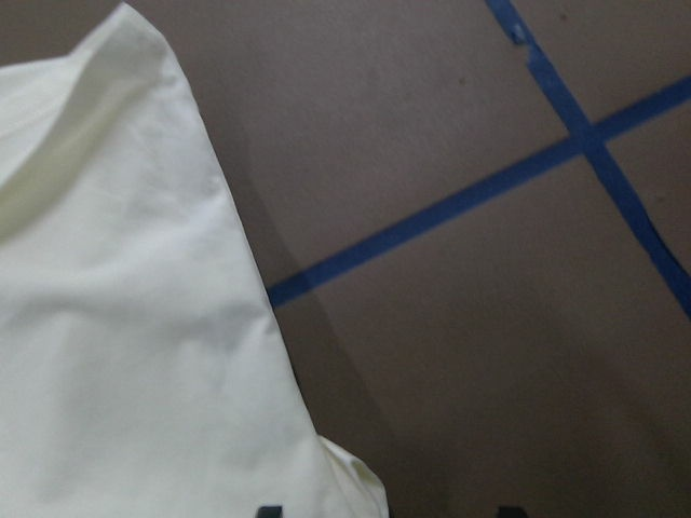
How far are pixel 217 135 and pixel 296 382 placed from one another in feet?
0.406

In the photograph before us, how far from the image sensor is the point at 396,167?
22.8 centimetres

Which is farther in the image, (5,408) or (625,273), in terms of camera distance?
(5,408)

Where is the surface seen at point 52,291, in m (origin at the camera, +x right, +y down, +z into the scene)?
(-0.138, 0.016, 0.233)

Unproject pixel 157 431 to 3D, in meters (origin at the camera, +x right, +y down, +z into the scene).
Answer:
(-0.082, 0.075, 0.216)

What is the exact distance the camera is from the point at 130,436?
0.216 meters

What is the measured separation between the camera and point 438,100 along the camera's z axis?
23.0cm

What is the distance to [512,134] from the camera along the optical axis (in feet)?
0.731

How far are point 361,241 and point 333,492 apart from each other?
0.105 meters

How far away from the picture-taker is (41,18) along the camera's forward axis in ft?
0.886

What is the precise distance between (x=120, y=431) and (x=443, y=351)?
14.4cm

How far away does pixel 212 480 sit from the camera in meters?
0.211

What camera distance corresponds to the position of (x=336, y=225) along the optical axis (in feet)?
0.744

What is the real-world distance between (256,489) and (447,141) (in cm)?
17.2

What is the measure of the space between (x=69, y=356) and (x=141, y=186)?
0.084 m

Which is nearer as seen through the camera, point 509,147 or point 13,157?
point 509,147

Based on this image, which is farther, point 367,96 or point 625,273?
point 367,96

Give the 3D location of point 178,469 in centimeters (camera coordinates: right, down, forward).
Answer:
(-7.2, 9.1, 21.3)

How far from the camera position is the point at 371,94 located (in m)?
0.235

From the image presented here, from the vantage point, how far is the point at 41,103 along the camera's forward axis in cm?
25.2

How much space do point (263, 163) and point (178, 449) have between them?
0.438ft
